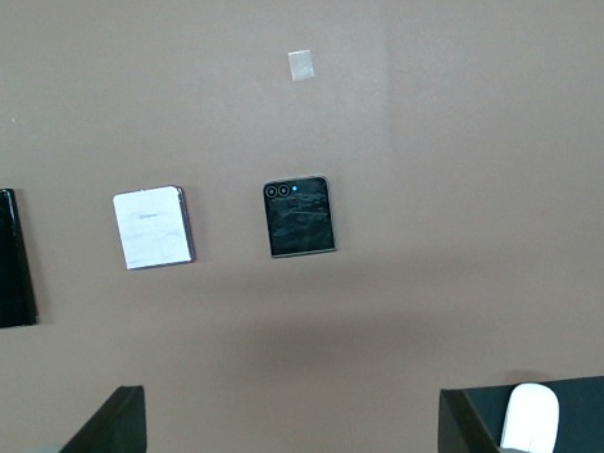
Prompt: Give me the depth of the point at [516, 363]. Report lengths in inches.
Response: 22.0 in

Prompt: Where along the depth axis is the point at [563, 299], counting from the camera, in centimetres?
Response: 54.6 cm

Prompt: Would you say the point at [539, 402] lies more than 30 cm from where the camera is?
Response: yes

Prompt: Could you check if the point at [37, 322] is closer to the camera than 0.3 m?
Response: no

